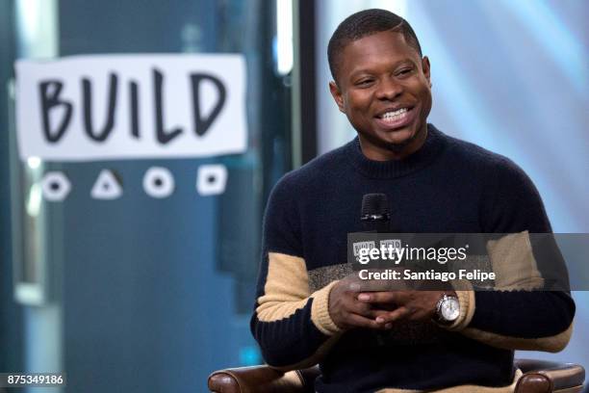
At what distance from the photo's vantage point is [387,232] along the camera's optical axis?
3.80 meters

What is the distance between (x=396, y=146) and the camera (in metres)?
4.31

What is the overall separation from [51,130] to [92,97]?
235 mm

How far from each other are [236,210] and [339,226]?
3914mm

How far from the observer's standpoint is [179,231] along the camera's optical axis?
325 inches

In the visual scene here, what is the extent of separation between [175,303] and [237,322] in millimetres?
272

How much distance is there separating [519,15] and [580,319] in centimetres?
114

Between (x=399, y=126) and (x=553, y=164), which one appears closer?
(x=399, y=126)

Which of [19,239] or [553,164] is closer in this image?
[553,164]

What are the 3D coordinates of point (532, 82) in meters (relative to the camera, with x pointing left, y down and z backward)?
(-0.85, -0.41, -7.02)

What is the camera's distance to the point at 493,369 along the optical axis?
420 cm

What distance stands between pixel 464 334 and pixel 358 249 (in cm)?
31

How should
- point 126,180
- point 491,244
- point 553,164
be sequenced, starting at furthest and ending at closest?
point 126,180 → point 553,164 → point 491,244

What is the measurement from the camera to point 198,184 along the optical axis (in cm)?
824

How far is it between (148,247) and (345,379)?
3.95m

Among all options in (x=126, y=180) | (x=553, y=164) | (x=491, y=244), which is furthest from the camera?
(x=126, y=180)

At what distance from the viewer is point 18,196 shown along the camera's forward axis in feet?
27.2

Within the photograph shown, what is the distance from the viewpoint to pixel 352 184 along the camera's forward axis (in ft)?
14.6

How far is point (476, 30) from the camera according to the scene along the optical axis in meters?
7.29

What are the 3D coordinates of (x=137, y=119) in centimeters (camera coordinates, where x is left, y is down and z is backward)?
(65, -32, -819)

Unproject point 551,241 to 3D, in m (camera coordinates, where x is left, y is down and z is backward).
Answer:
(-0.54, 0.09, -4.16)

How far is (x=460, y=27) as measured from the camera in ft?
24.1

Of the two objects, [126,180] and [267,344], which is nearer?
[267,344]
